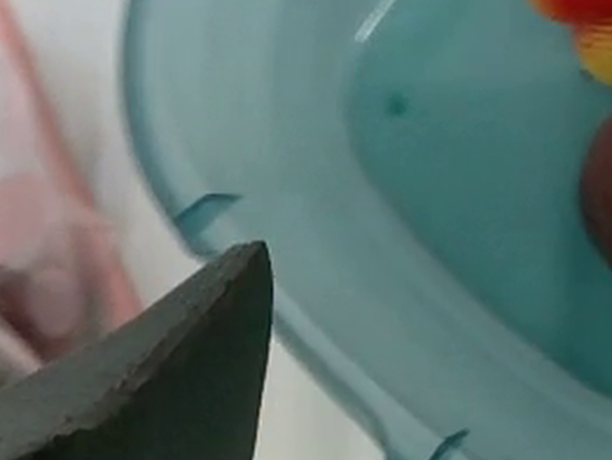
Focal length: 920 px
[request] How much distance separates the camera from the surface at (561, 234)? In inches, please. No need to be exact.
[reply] 13 in
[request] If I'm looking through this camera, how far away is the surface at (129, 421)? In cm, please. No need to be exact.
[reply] 9 cm
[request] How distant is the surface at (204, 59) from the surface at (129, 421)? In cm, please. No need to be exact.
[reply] 22 cm
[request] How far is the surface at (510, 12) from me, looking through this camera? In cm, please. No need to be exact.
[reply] 35 cm
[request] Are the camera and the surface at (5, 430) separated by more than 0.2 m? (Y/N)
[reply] N
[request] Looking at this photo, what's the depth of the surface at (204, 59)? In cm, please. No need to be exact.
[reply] 30 cm
